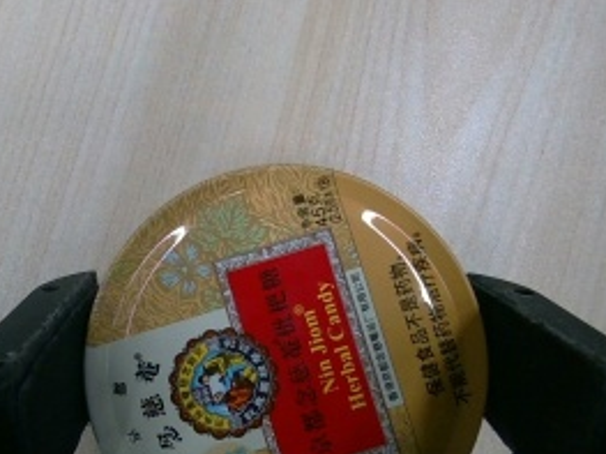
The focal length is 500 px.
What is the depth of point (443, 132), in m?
0.114
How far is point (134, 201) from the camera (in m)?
0.112
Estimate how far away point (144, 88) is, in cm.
11.4
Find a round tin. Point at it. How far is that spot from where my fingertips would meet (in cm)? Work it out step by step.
Where the fingertips would meet: at (277, 305), depth ≈ 11.4 cm
Round tin: at (286, 346), depth ≈ 8.7 cm
Ahead = object depth − fingertip depth = 8.7 − 11.4 = -2.7 cm
Right of the fingertips ≈ -0.1 cm
Down from the fingertips ≈ 0.5 cm
Total distance = √(ahead² + right² + down²) = √((-2.7)² + (-0.1)² + 0.5²) = 2.7 cm
